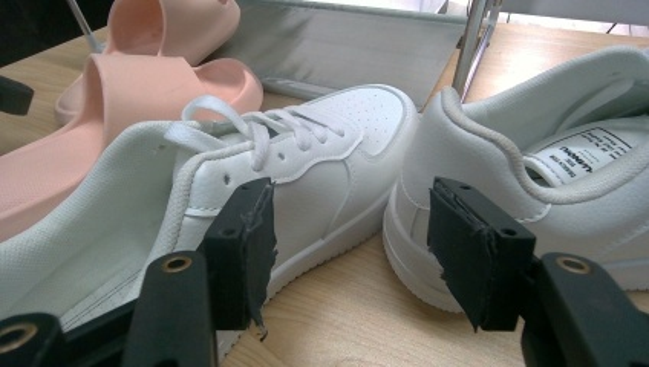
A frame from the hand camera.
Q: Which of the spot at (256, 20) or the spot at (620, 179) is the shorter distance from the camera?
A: the spot at (620, 179)
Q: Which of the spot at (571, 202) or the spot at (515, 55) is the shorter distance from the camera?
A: the spot at (571, 202)
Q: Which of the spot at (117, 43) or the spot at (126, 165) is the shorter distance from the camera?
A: the spot at (126, 165)
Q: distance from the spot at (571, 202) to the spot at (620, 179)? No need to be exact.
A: 2cm
